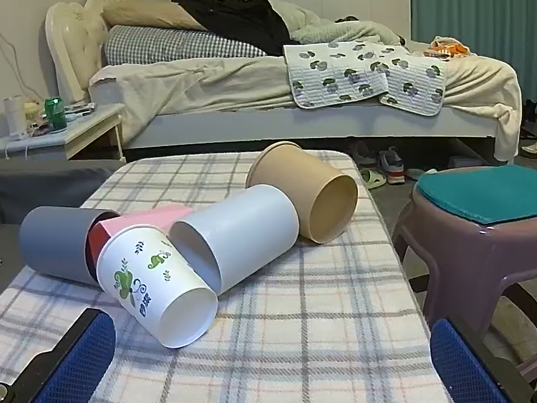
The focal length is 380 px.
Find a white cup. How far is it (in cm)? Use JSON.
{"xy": [146, 275], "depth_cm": 24.9}
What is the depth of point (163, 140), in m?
1.560
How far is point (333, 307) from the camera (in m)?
0.291
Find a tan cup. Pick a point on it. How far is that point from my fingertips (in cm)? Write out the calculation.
Where the fingertips would meet: pixel (277, 309), depth ≈ 12.9 cm
Tan cup: pixel (321, 191), depth ≈ 34.6 cm
Ahead = object depth − fingertip depth = 34.6 − 12.9 = 21.7 cm
Right of the fingertips ≈ 4.2 cm
Down from the fingertips ≈ -4.8 cm
Distance = √(ahead² + right² + down²) = √(21.7² + 4.2² + (-4.8)²) = 22.6 cm
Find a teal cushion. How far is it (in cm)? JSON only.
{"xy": [498, 194], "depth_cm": 54.9}
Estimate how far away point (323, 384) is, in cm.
22.4
